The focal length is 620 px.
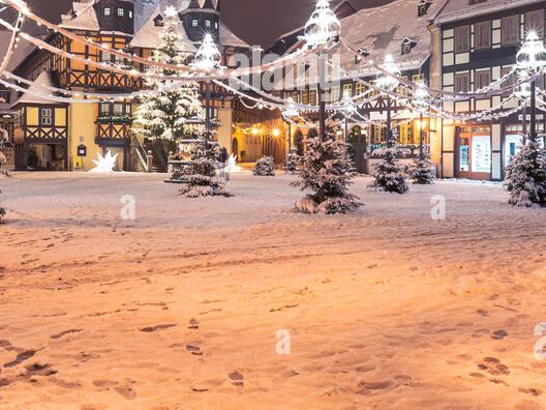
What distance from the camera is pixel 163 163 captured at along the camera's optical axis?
39.9 m

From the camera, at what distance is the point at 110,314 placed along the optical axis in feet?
21.5

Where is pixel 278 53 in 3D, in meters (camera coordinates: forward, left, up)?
(55.77, -0.57, 14.01)

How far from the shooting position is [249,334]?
5895mm

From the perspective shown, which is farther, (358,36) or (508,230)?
(358,36)

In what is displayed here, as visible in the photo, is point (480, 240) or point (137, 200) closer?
point (480, 240)

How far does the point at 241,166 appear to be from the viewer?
48976 mm

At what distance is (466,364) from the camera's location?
200 inches

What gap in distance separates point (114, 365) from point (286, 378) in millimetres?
1355

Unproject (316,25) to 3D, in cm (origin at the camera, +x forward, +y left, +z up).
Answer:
(1777, -131, 531)

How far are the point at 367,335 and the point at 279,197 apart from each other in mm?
15852

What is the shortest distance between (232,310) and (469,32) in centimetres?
3103

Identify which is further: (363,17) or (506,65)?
(363,17)

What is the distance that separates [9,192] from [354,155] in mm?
23627

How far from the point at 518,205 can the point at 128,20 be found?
111 feet

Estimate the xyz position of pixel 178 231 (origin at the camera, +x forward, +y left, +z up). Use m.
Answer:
(12.67, 1.87, -0.46)

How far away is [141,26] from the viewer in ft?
158

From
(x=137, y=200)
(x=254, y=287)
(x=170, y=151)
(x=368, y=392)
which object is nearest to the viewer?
(x=368, y=392)

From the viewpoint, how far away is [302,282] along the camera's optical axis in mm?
8174

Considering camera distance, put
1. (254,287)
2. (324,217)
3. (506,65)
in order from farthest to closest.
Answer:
(506,65), (324,217), (254,287)

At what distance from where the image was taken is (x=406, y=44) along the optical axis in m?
38.8

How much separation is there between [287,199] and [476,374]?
1600 cm

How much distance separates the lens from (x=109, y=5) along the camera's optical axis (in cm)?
4316
